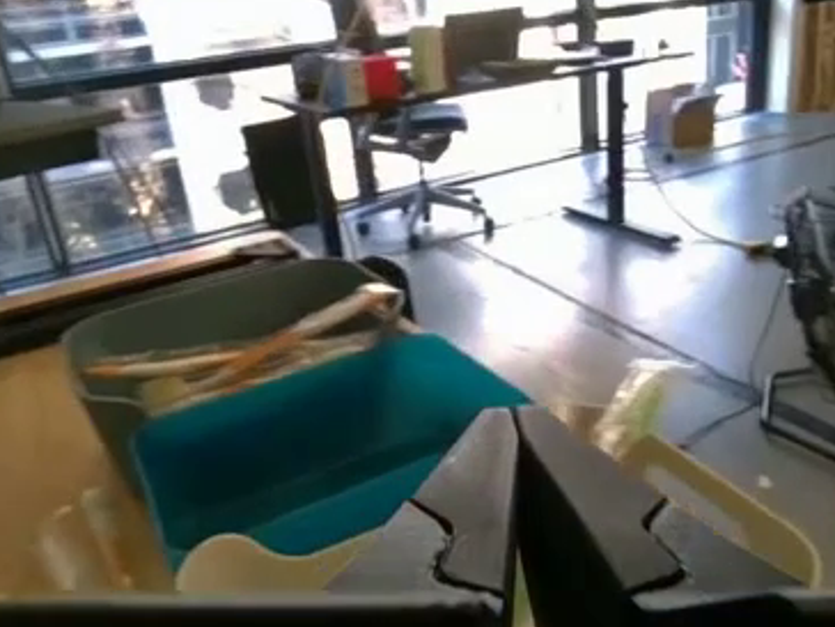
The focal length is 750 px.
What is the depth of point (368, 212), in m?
3.63
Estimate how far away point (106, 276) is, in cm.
78.8
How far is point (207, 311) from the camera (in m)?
0.54
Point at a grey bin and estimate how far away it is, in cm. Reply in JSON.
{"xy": [225, 308], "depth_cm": 54.4}
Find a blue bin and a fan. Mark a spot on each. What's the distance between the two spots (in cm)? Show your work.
Blue bin: pixel (287, 465), depth ≈ 43.8 cm
Fan: pixel (817, 279), depth ≈ 174.6 cm
Offset across the image ≈ 96.9 cm
Depth offset = 174.6 - 43.8 = 130.8 cm
Total distance = sqrt(offset across the image^2 + depth offset^2) = sqrt(96.9^2 + 130.8^2) = 162.8 cm
